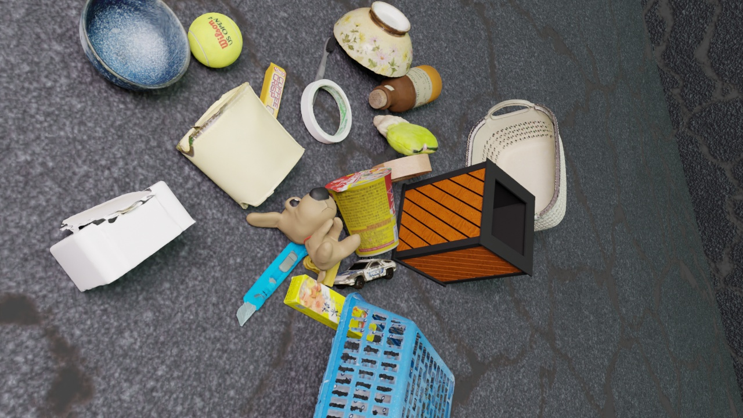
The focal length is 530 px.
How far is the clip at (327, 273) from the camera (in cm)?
74.2
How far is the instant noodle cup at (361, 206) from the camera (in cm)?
78.3
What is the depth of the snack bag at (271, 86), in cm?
73.8
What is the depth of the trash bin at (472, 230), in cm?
86.8
